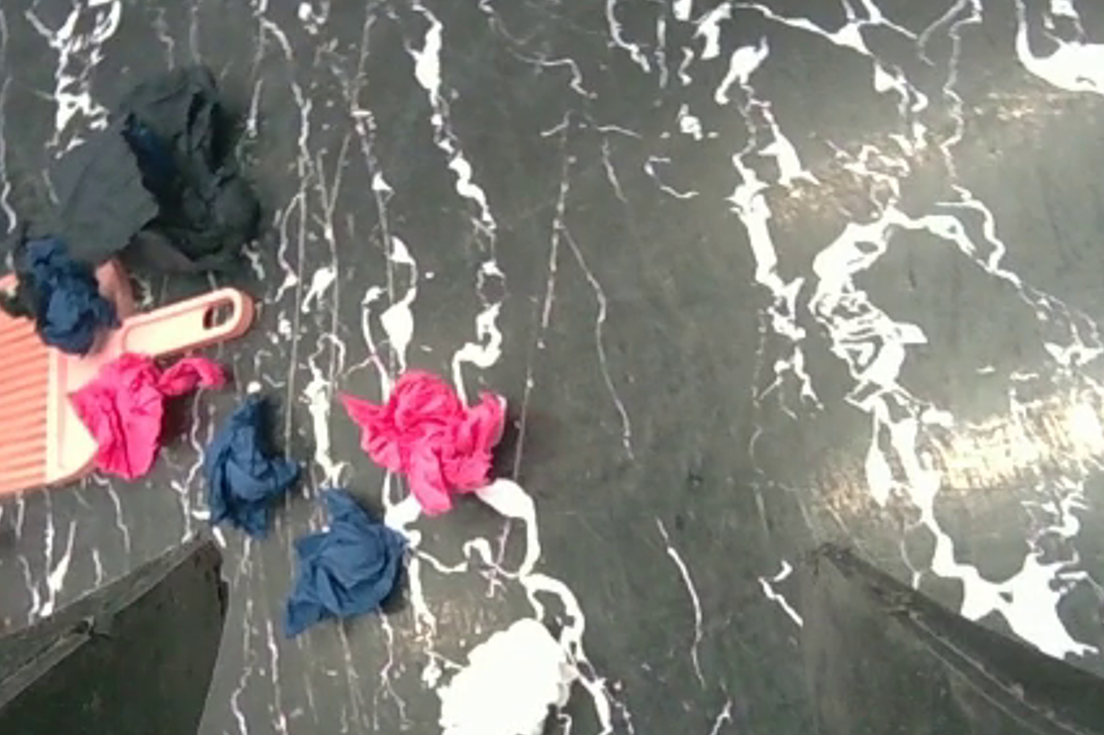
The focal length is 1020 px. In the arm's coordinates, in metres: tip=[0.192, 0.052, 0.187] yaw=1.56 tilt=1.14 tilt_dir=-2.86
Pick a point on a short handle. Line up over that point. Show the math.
Short handle: at (188, 323)
Where the gripper would land: (838, 601)
Offset right in the picture ≈ -0.280 m
Offset up in the picture ≈ 0.128 m
Picture right, in the arm's axes = (cos(yaw), sin(yaw)) = (cos(1.56), sin(1.56)) = (0.011, 1.000)
Picture up, in the arm's axes = (-sin(yaw), cos(yaw)) = (-1.000, 0.011)
Move = offset right × picture right + offset up × picture up = -0.280 × (0.011, 1.000) + 0.128 × (-1.000, 0.011) = (-0.131, -0.279) m
Goal = tip + move = (0.192, 0.052) + (-0.131, -0.279) = (0.061, -0.227) m
Length of the move = √((-0.131)² + (-0.279)²) = 0.308 m
Lined up before moving (within 0.02 m)? 0.308 ≥ 0.02, so no
